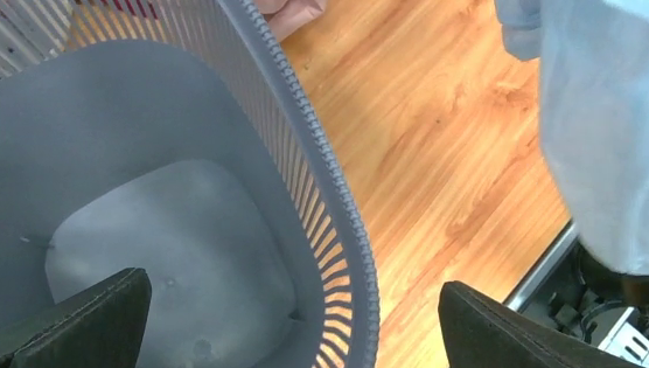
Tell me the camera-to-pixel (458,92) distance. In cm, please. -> Depth: 49.9 cm.
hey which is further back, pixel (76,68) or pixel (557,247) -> Pixel (557,247) is further.
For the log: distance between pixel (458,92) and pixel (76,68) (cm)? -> Estimated: 34.3 cm.
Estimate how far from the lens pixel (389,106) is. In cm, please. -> 49.1 cm from the camera.
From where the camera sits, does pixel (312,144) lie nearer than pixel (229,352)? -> yes
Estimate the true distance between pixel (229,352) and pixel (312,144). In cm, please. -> Close to 32.1 cm.
